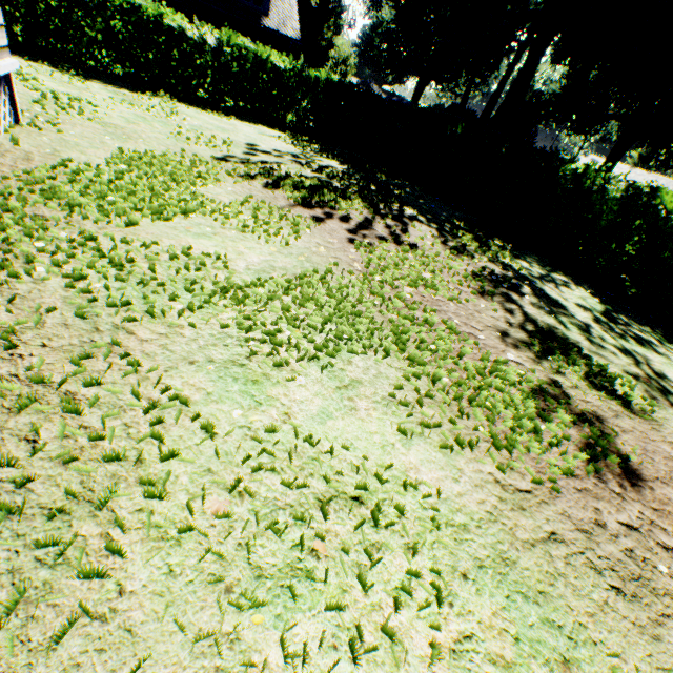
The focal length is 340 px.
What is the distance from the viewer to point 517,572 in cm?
211

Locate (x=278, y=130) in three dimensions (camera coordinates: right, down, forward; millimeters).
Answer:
(-2257, -7952, 13016)

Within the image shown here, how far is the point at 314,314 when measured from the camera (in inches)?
143

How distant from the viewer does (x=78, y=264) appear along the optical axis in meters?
2.96

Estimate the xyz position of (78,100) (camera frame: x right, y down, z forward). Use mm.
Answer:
(-6269, -5733, 8172)

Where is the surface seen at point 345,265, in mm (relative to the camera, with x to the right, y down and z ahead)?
(129, -1026, 4863)

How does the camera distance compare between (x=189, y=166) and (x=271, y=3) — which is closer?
(x=189, y=166)

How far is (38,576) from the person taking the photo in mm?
1457

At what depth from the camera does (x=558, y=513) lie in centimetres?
248

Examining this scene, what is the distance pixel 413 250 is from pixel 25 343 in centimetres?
560

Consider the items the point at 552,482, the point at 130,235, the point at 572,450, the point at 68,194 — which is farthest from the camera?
the point at 68,194

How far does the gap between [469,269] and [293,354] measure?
14.8 feet

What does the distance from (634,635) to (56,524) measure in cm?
326

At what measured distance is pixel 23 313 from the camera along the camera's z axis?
253cm

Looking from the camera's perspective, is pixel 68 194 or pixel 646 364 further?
pixel 646 364

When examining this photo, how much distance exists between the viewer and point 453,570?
2.01m

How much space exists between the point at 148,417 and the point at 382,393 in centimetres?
185

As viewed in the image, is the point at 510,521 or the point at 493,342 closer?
the point at 510,521

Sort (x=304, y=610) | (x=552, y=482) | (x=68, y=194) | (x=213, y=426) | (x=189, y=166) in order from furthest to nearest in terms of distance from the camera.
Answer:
(x=189, y=166) → (x=68, y=194) → (x=552, y=482) → (x=213, y=426) → (x=304, y=610)

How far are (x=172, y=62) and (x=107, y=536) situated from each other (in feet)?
51.5

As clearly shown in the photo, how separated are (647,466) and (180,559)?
4081 mm

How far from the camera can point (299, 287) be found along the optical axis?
4.06 m

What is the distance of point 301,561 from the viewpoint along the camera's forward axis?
5.96 ft
